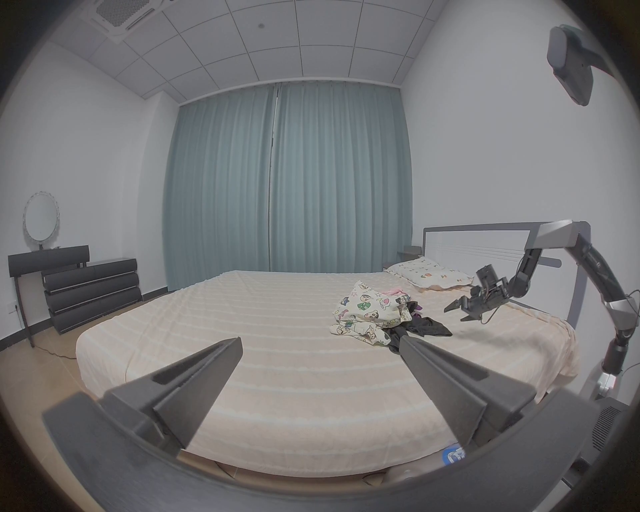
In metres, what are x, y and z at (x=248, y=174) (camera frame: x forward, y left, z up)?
(1.871, 0.838, 0.975)

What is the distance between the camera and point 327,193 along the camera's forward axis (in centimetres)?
189.4

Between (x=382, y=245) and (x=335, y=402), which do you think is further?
(x=382, y=245)

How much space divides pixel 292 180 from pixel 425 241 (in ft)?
5.194

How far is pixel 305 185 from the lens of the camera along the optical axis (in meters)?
1.883

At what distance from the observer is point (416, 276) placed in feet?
3.771

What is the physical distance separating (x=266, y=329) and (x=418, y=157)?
2198 mm

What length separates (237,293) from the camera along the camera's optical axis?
3.194 ft

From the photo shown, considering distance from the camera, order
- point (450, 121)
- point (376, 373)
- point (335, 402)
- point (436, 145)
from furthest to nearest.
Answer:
1. point (436, 145)
2. point (450, 121)
3. point (376, 373)
4. point (335, 402)

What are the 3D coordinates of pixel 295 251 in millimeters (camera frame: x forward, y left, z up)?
(1969, 271, 48)

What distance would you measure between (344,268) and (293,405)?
1742 mm

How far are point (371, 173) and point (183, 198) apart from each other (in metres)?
2.447

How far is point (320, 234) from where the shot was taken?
1948 millimetres

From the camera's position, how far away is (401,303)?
59.7cm

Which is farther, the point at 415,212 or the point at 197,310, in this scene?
the point at 415,212

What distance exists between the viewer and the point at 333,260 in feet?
6.490

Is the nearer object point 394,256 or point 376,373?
point 376,373

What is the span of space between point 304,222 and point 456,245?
1.503 m

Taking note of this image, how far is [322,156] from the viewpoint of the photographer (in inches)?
72.62

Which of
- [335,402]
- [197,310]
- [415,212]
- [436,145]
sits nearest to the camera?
[335,402]

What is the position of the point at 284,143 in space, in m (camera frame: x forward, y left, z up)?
(1.823, 0.414, 1.341)

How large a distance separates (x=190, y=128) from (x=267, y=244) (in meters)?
2.119

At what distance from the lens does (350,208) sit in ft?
6.280
